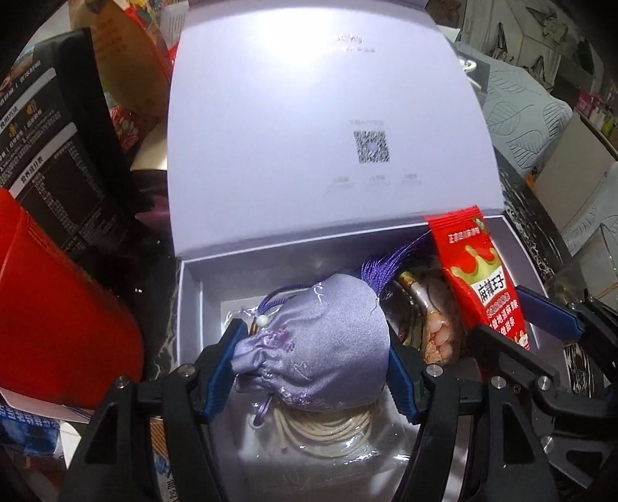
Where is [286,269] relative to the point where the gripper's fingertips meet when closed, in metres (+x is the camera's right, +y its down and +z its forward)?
(-0.012, -0.030, 0.000)

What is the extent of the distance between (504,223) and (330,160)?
140 mm

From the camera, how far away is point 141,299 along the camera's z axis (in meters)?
0.159

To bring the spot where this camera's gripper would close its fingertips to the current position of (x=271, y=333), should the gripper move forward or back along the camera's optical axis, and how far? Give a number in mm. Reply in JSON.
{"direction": "back", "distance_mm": 41}

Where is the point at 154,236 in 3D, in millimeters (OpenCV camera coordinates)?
(-142, -22, 186)

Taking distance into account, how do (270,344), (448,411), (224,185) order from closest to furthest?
(448,411) < (270,344) < (224,185)

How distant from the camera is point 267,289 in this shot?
0.145 metres

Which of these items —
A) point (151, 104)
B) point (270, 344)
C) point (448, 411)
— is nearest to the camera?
point (448, 411)

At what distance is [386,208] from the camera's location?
0.389ft

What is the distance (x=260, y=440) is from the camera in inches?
4.23

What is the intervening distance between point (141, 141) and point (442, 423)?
1.006 ft

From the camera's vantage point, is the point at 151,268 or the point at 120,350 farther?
the point at 151,268

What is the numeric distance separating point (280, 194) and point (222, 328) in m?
0.094

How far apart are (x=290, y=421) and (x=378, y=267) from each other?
98 millimetres

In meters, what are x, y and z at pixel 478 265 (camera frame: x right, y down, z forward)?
(0.091, 0.002, 0.102)

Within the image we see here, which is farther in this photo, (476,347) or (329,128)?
(329,128)

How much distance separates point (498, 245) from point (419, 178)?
0.095 metres

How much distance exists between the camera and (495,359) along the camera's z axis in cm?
7.6

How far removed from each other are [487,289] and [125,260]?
26.5cm

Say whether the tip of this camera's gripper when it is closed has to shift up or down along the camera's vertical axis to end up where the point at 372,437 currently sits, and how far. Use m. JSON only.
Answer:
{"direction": "down", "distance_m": 0.069}

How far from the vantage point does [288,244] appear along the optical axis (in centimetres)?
11.5

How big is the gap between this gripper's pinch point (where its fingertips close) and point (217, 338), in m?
0.057

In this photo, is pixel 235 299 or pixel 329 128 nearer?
pixel 329 128

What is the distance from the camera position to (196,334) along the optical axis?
0.109 metres

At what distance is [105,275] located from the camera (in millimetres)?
149

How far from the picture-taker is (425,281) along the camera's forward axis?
0.123 metres

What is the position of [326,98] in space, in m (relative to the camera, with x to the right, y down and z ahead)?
(0.010, -0.091, 0.109)
